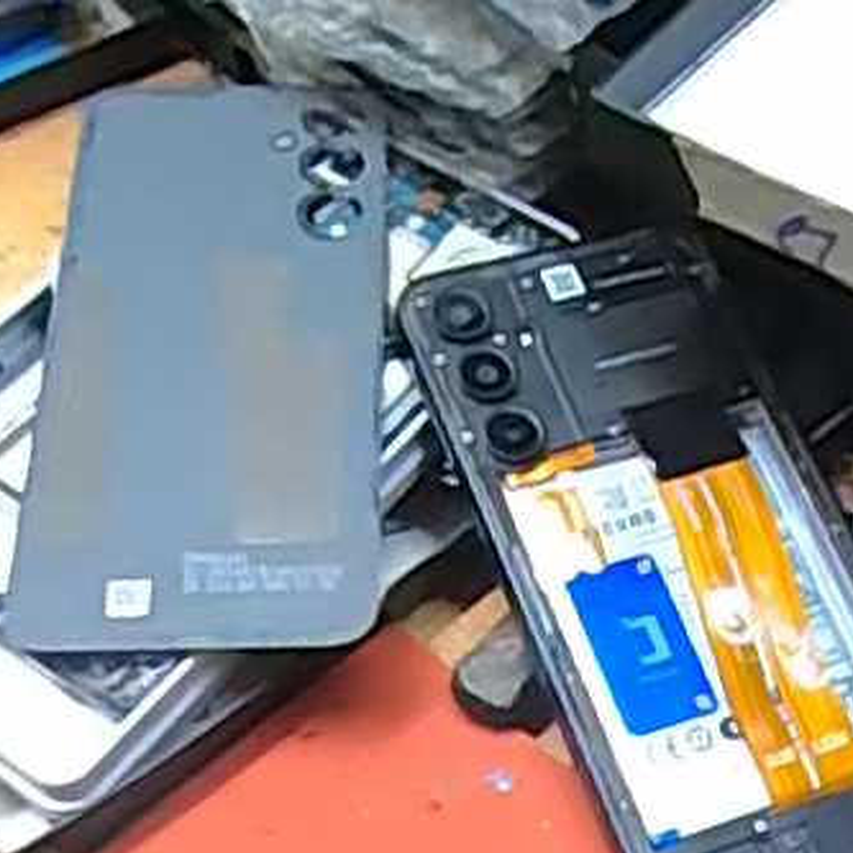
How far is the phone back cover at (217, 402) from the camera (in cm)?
35.7
